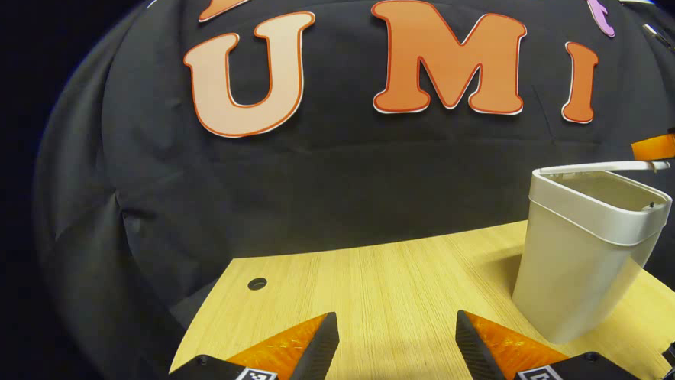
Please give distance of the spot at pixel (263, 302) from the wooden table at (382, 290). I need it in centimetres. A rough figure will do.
27 centimetres.

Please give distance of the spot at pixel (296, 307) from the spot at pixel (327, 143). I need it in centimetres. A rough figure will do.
38 centimetres.

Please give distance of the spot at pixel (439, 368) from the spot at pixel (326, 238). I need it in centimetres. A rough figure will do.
41 centimetres.

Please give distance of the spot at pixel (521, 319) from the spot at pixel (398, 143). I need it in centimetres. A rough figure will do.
46 centimetres.

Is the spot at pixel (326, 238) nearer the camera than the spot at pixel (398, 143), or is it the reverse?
The spot at pixel (398, 143).

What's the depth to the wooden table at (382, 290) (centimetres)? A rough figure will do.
45 centimetres.

